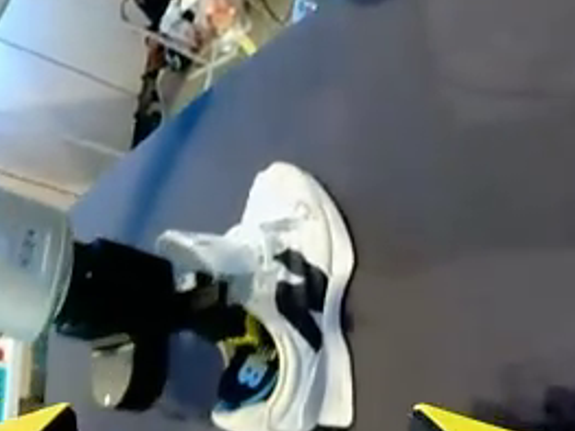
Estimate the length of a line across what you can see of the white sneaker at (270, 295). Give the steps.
Real span ≈ 21.0 cm
Edges: (244, 213), (314, 429)
Span in the image = √((314 - 244)² + (429 - 213)²) = 227 px
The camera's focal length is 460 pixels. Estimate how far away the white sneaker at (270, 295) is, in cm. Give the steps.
Distance = focal length · real span / span in the image = 460 · 21.0 / 227 = 42.6 cm
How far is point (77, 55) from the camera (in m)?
2.602
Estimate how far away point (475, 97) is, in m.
0.378
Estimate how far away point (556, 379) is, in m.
0.270
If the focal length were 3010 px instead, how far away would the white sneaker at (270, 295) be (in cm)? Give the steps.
Distance = focal length · real span / span in the image = 3010 · 21.0 / 227 = 278.5 cm
